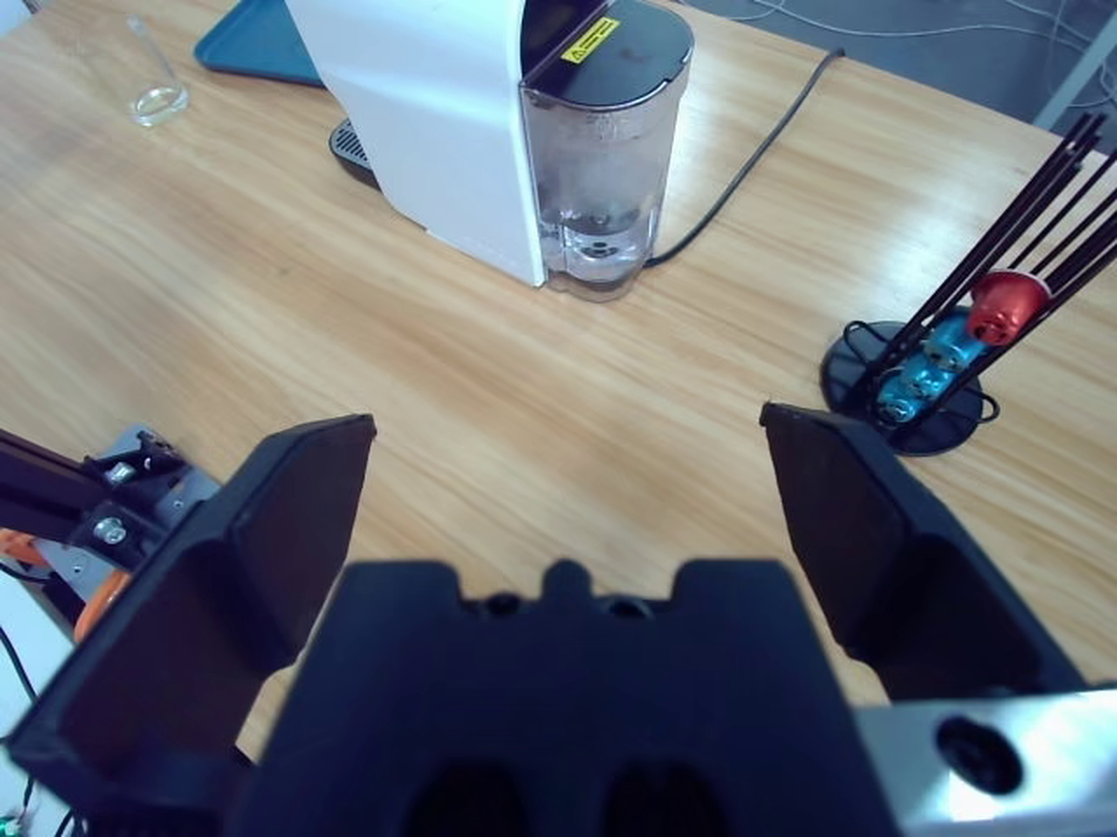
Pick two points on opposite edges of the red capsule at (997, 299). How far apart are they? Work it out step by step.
True span: about 3.0 cm
Opposite edges: (980, 283), (1024, 325)
Apparent span = sqrt((1024 - 980)^2 + (325 - 283)^2) = 61 px
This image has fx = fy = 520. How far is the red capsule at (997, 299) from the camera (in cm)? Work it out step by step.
Depth = focal length * true span / apparent span = 520 * 3.0 / 61 = 25.6 cm
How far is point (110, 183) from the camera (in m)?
0.517
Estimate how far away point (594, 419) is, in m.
0.387
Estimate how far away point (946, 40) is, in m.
1.714
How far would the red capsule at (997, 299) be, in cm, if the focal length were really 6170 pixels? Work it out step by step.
Depth = focal length * true span / apparent span = 6170 * 3.0 / 61 = 303.4 cm
